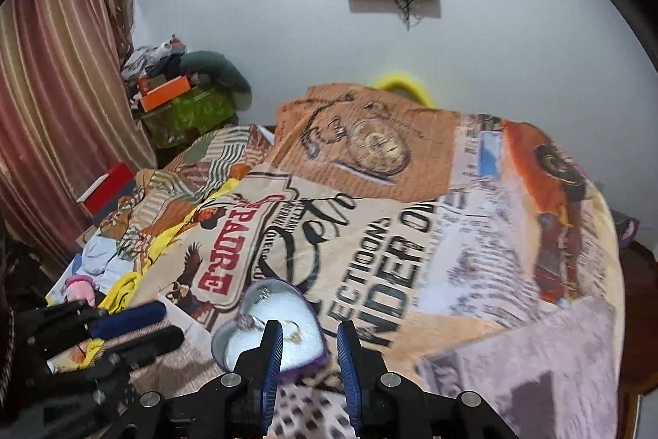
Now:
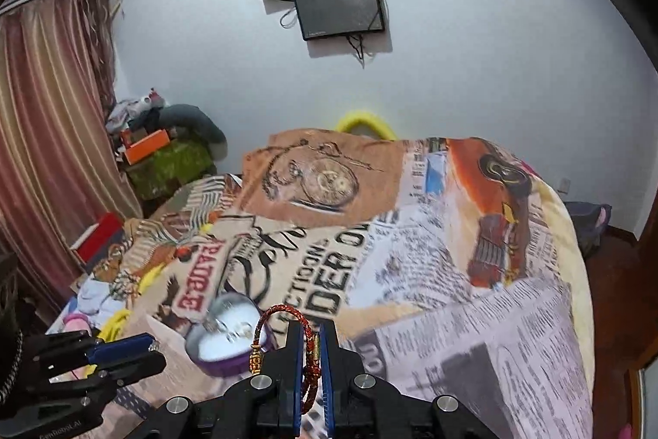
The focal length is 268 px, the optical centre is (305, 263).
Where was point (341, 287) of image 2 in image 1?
[409, 283]
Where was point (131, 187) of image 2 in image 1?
[146, 135]
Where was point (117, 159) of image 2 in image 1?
[132, 107]
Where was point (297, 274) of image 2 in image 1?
[355, 260]
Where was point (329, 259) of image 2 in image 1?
[392, 245]
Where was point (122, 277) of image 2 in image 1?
[131, 233]
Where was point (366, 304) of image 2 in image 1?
[439, 310]
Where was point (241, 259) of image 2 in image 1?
[280, 231]
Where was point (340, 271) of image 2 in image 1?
[407, 262]
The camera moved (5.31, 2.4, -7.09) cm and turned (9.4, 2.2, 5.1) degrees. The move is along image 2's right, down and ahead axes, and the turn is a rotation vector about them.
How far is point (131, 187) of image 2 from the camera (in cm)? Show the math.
Match in image 1: (146, 135)
Lens distortion: too large to triangulate
Depth ≈ 150.1 cm
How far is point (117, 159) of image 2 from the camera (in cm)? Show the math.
Match in image 1: (132, 107)
Lens distortion: too large to triangulate
Depth ≈ 133.8 cm
